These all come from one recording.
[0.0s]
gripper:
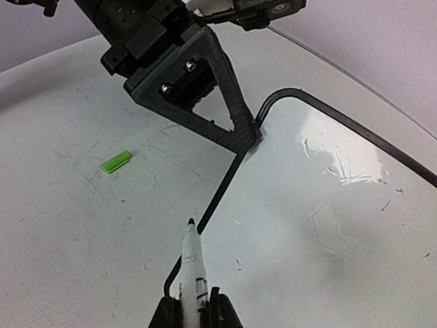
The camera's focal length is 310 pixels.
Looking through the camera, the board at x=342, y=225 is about 17.7 centimetres away.
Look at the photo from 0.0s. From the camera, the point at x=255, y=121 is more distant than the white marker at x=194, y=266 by 9.7 centimetres.
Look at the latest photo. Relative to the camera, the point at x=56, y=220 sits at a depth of 31.9 centimetres.
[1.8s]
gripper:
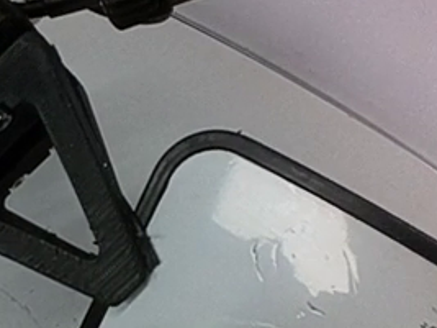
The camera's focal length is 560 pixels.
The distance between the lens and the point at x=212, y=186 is 16.0 centimetres.
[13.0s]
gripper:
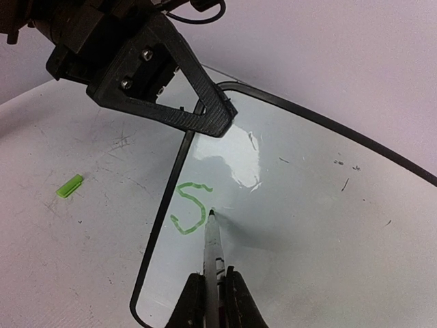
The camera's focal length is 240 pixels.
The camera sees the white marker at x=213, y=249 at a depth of 10.6 centimetres.
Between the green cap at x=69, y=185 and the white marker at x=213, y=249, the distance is 26.0 centimetres.
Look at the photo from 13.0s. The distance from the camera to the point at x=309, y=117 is 12.3 centimetres.
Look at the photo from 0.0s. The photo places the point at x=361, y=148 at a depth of 16.9 centimetres.
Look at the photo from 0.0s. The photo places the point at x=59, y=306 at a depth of 25.8 centimetres.
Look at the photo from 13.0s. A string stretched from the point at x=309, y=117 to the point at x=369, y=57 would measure 44.5 centimetres.
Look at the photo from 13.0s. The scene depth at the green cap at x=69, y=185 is 27.7 centimetres.
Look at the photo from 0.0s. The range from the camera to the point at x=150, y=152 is 40.1 centimetres.
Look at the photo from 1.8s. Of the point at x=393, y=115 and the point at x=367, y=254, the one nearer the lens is the point at x=367, y=254.
